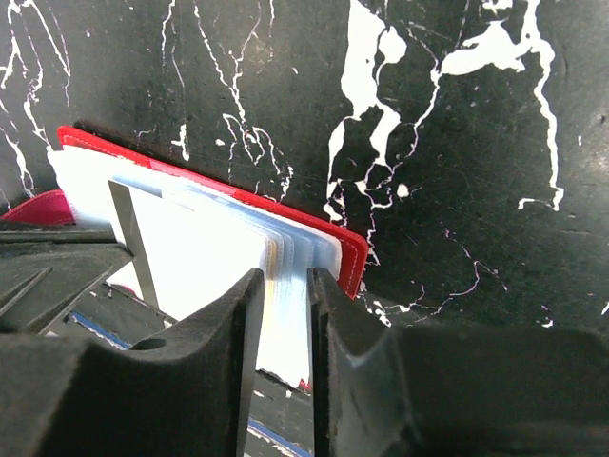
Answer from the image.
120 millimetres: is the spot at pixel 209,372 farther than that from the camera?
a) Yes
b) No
b
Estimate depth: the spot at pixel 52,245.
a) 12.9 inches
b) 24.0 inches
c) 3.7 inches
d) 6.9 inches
d
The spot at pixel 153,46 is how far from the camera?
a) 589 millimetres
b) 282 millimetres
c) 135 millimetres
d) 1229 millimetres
c
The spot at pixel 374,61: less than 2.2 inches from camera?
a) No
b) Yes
a
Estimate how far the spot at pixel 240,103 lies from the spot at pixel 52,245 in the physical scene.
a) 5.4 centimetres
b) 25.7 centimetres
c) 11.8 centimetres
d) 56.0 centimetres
c
